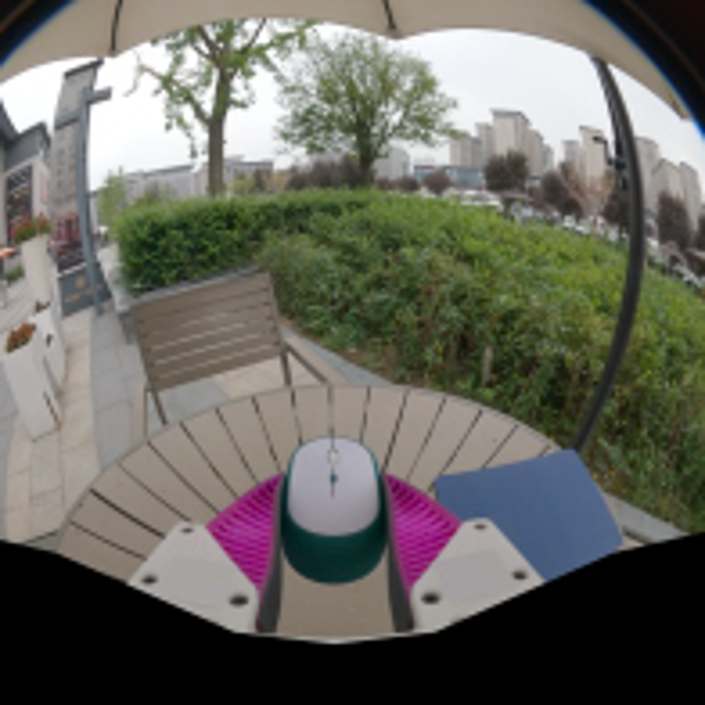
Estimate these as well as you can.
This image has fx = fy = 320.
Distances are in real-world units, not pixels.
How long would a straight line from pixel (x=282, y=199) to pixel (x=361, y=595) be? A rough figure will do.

approximately 3.7 m

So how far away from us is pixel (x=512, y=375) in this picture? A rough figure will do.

approximately 1.4 m

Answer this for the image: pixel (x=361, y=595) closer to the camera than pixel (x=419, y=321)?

yes

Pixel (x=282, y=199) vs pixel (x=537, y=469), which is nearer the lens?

pixel (x=537, y=469)

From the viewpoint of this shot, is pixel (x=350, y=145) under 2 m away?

no

